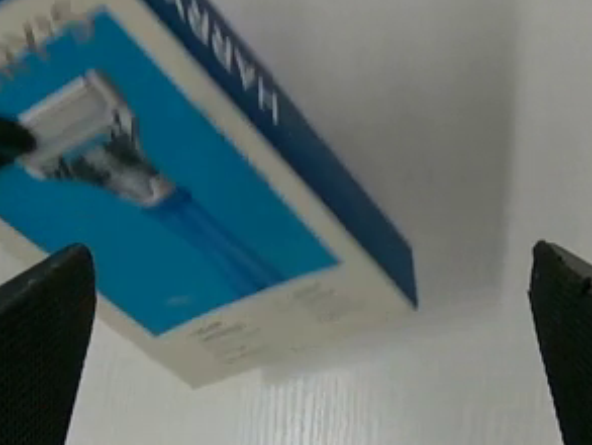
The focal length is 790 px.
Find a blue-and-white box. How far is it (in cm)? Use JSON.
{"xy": [243, 251], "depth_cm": 28.3}
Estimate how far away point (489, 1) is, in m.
0.408
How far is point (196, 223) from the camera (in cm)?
27.1
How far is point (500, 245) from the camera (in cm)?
37.1
